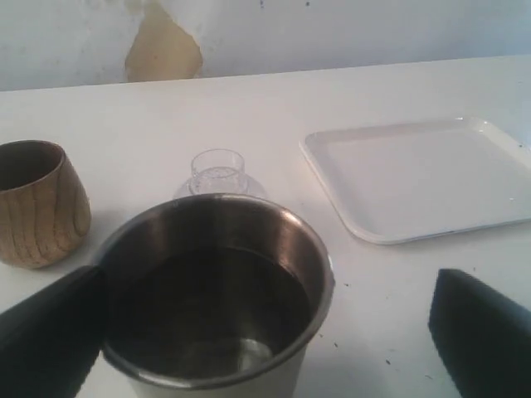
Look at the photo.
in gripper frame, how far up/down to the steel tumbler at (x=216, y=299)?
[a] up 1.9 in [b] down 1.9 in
[b] down 1.9 in
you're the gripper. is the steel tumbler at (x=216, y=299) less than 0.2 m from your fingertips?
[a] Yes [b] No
[a] Yes
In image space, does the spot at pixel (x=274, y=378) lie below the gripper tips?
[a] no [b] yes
[b] yes
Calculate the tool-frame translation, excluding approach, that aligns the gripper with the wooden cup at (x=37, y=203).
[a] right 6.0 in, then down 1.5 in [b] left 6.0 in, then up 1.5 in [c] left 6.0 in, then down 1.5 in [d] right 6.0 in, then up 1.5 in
[c] left 6.0 in, then down 1.5 in
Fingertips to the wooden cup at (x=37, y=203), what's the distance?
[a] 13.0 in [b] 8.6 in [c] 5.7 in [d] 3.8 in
[b] 8.6 in
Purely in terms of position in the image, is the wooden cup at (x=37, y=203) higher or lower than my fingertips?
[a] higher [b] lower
[a] higher
